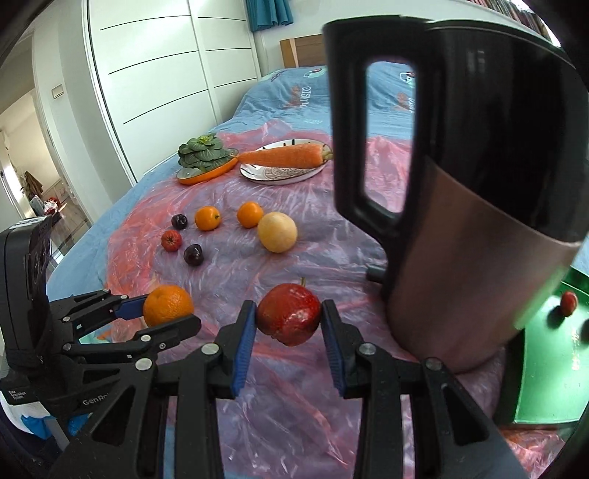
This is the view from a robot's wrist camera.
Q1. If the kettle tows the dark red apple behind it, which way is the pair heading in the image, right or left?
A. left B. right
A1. B

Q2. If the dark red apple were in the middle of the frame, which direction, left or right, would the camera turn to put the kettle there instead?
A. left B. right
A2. B

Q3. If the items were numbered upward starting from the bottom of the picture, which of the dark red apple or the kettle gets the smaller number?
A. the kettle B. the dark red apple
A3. B

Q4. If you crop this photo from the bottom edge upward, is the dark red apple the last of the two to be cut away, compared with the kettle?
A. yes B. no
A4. B

